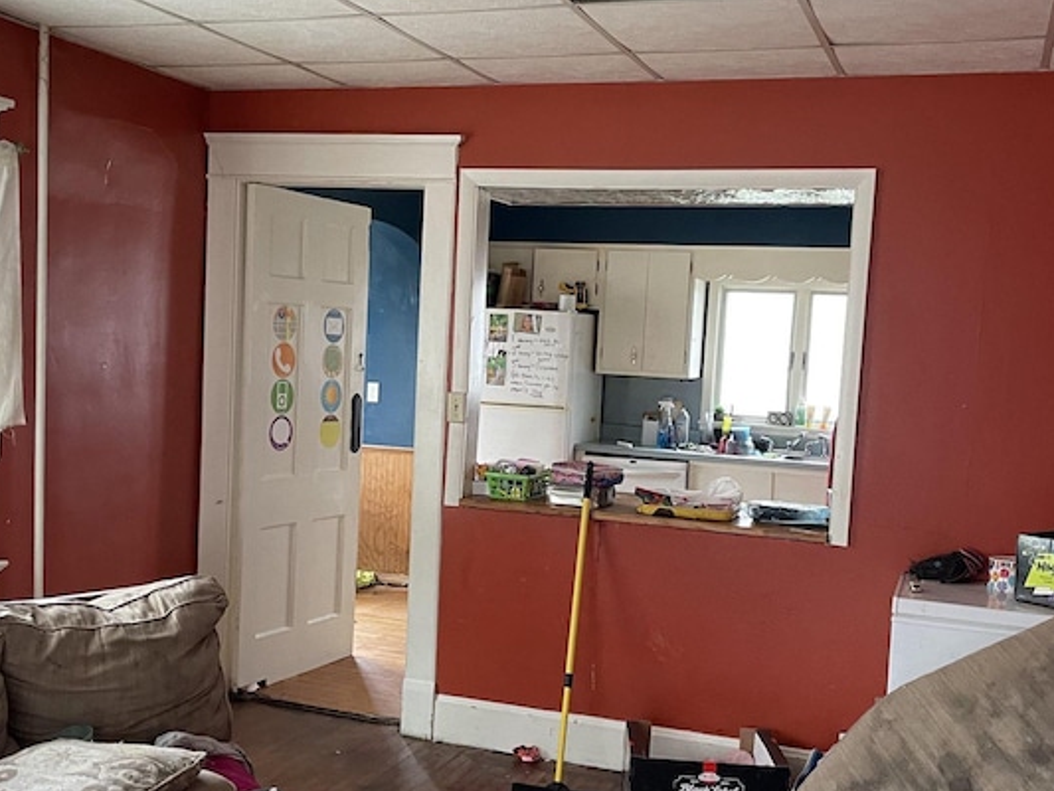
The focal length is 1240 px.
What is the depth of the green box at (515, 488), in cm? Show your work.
Opposite edges: (484, 482), (546, 487)
True span ≈ 23.8 cm
Span in the image = √((546 − 484)² + (487 − 482)²) = 62 px
Distance = focal length × true span / span in the image = 1240 × 23.8 / 62 = 476.0 cm
